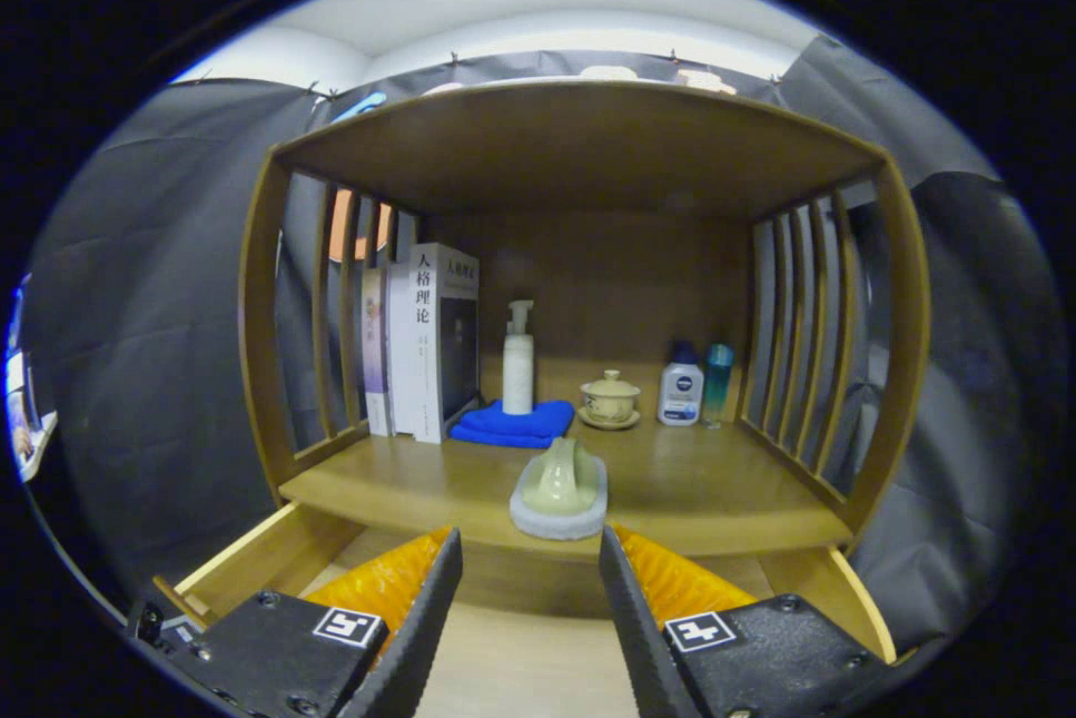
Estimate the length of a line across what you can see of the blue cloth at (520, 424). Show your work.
True span ≈ 14.2 cm
Opposite edges: (456, 424), (569, 424)
Span in the image = 569 - 456 = 113 px
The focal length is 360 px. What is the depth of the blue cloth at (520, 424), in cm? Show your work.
Distance from the camera = focal length * true span / span in the image = 360 * 14.2 / 113 = 45.2 cm
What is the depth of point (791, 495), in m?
0.272
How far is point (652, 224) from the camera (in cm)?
47.1
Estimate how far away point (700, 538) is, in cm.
22.9
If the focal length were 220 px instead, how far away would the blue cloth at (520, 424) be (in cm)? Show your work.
Distance from the camera = focal length * true span / span in the image = 220 * 14.2 / 113 = 27.6 cm
